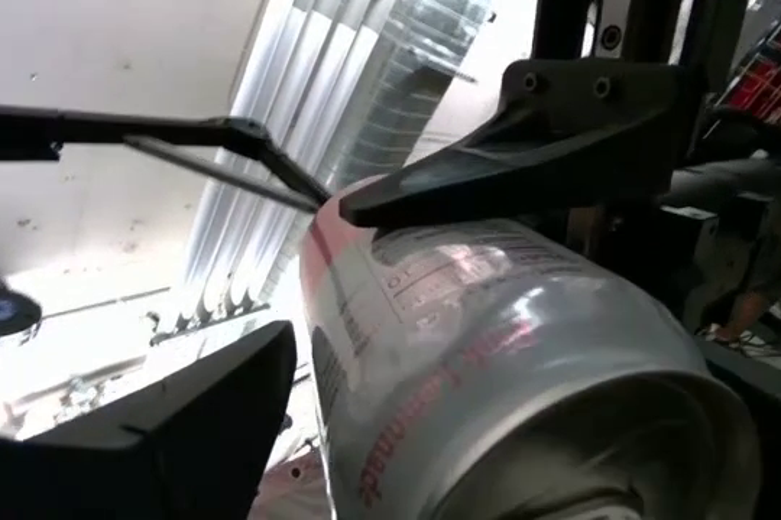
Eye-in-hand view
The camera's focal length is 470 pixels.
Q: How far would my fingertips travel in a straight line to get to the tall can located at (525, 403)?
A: Roughly 49 millimeters.
